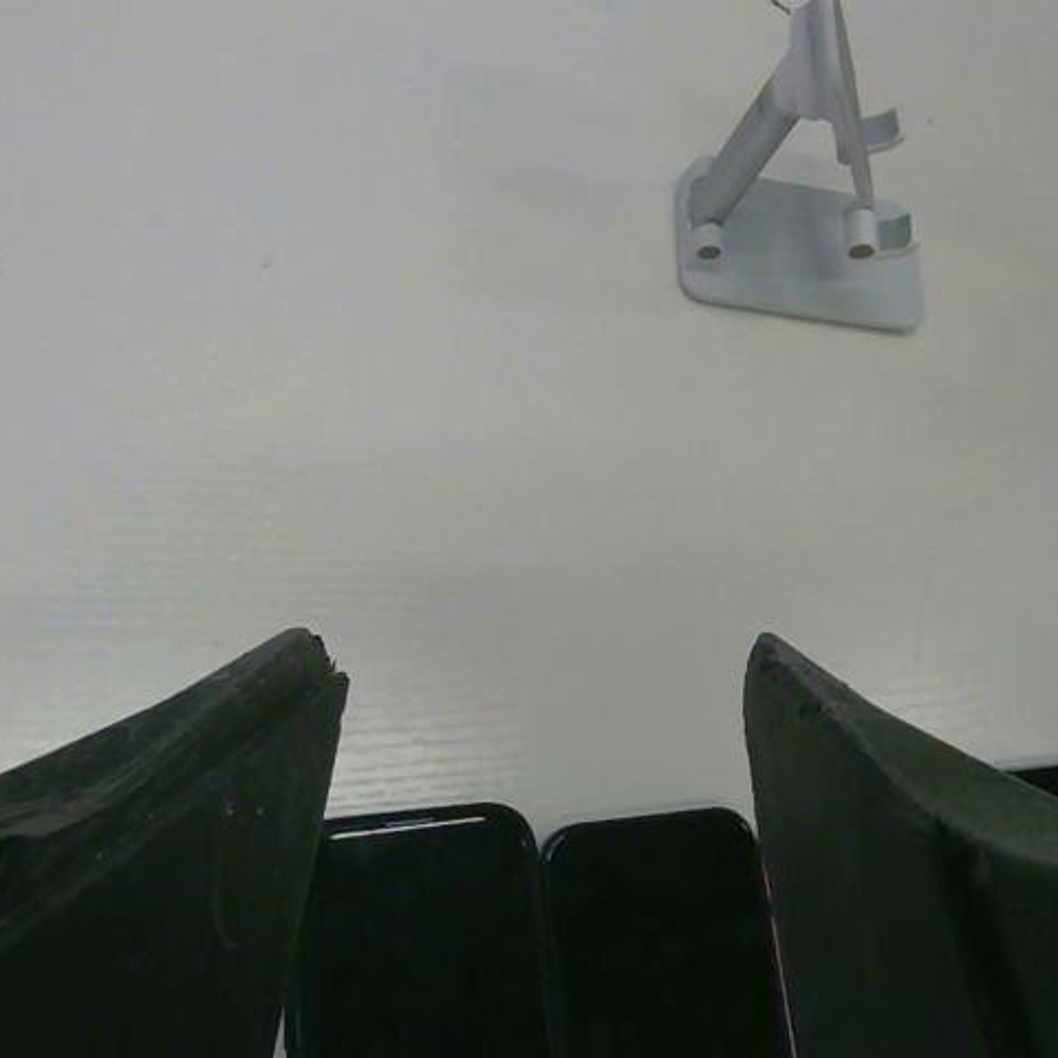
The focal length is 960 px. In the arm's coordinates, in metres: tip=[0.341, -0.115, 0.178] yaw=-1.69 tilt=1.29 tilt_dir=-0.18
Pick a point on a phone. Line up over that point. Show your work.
Phone: pixel (666, 959)
Going straight down, the gripper lands at: (435, 790)
Error right in the image ≈ 0.073 m
Error up in the image ≈ -0.048 m
Image right, in the arm's axes = (cos(yaw), sin(yaw)) = (cos(-1.69), sin(-1.69)) = (-0.119, -0.993)
Image up, in the arm's axes = (-sin(yaw), cos(yaw)) = (0.993, -0.119)
Move = error right · image right + error up · image up = 0.073 · (-0.119, -0.993) + (-0.048) · (0.993, -0.119) = (-0.056, -0.067) m
New position = tip + move = (0.341, -0.115) + (-0.056, -0.067) = (0.285, -0.182) m
Length of the move = √((-0.056)² + (-0.067)²) = 0.087 m
Already lined up (within 0.02 m)? 0.087 ≥ 0.02, so no
